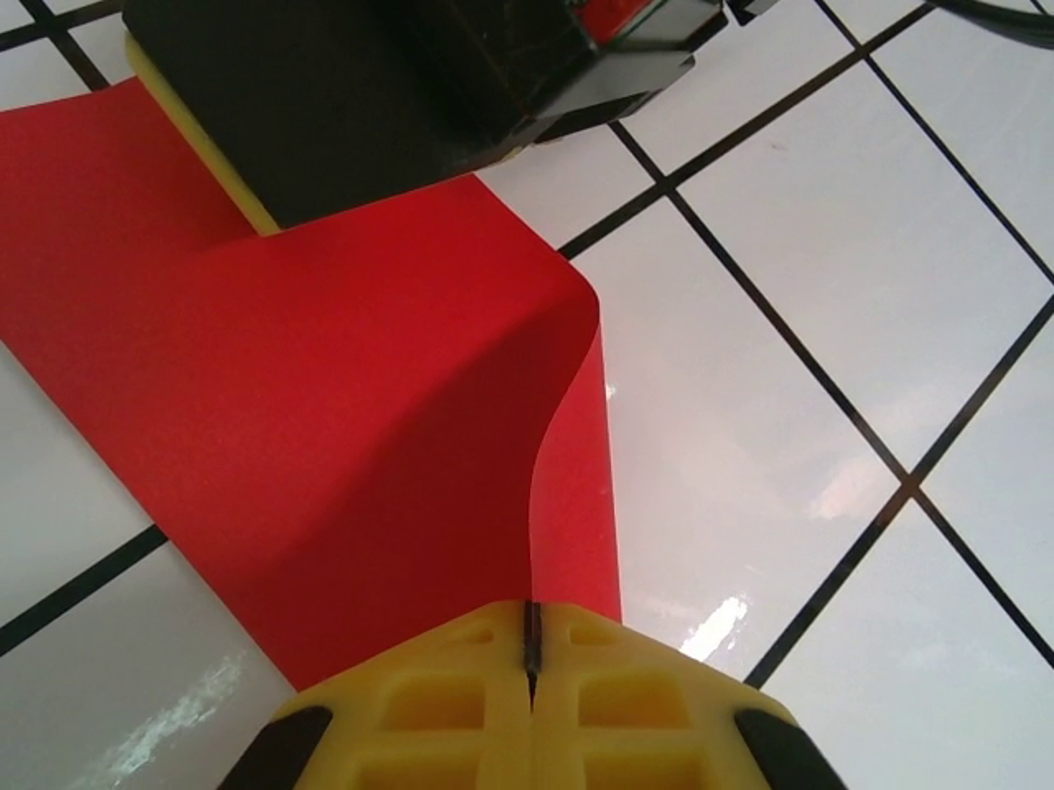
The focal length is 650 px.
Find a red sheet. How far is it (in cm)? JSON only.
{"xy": [349, 404], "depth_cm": 12.9}
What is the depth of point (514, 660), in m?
0.074
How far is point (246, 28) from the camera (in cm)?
8.3
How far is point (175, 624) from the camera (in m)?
0.112
